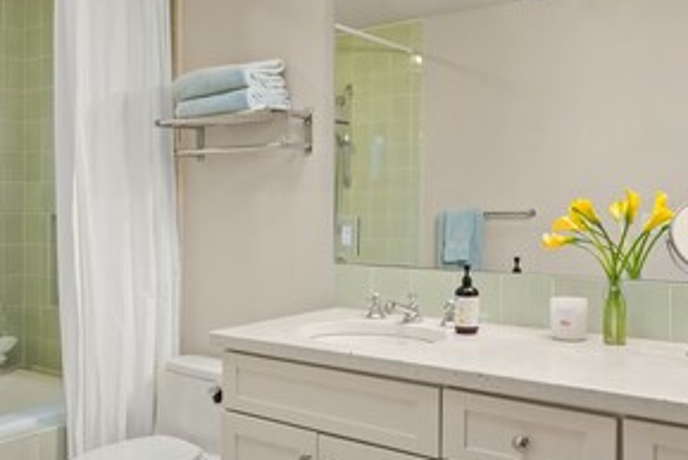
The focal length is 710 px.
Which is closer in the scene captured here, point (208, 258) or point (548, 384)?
point (548, 384)

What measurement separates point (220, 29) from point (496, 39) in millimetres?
1107

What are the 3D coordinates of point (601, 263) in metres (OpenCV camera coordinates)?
(0.69, 0.09, 1.91)

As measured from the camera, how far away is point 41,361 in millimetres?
3426

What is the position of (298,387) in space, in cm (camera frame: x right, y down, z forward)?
(-11, 39, 178)

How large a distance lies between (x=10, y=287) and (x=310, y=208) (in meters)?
1.82

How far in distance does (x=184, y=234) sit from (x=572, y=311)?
158 cm

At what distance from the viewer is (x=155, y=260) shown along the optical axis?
2.68 meters

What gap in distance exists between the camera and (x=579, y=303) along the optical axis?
1.81m

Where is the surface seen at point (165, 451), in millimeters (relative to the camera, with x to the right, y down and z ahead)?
(-583, 719, 2332)

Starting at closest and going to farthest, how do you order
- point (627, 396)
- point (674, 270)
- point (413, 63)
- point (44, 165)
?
point (627, 396) → point (674, 270) → point (413, 63) → point (44, 165)

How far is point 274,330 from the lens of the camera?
199cm

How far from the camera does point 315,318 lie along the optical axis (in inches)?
88.4

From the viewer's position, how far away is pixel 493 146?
211 cm

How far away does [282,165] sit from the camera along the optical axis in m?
2.55

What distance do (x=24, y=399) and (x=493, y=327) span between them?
225cm

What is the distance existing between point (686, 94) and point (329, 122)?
1.11 m

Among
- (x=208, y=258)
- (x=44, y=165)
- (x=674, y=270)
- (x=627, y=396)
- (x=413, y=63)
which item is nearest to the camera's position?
(x=627, y=396)

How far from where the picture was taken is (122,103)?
2.58m

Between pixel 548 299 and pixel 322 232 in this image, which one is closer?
pixel 548 299

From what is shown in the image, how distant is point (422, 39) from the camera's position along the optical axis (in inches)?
87.9

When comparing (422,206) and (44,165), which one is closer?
(422,206)

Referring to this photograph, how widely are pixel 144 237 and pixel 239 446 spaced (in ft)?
3.38
